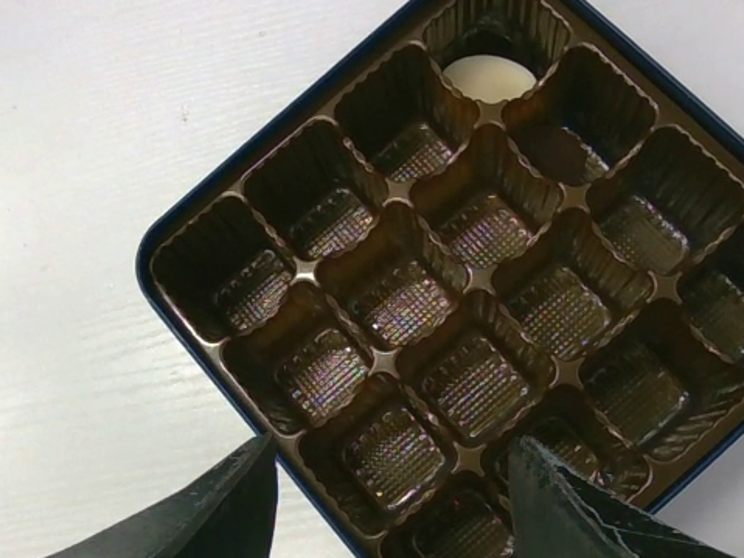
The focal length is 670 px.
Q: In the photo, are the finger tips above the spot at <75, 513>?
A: yep
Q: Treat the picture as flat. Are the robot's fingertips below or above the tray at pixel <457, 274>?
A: below
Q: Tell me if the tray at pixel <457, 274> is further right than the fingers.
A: yep
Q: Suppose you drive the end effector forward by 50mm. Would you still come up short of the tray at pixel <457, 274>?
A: yep
